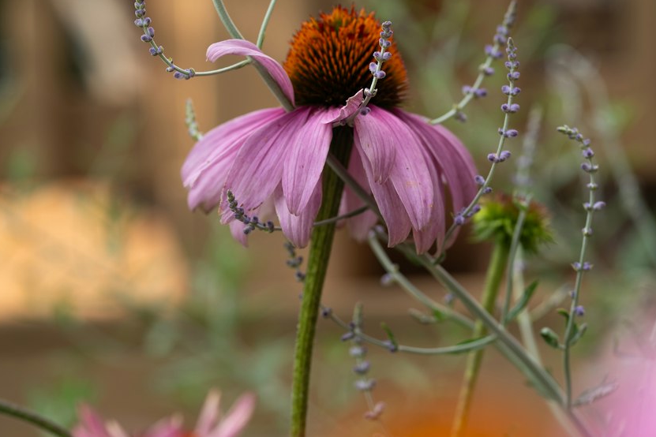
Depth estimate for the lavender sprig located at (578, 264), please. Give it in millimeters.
522 millimeters
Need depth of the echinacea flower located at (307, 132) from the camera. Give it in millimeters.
486 millimeters
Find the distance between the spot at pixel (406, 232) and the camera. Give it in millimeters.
485 millimeters
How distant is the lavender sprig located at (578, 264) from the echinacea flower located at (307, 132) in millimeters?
86 millimeters
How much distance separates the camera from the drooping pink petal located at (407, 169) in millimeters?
480 millimeters
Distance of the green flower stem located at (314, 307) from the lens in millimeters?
509 millimeters
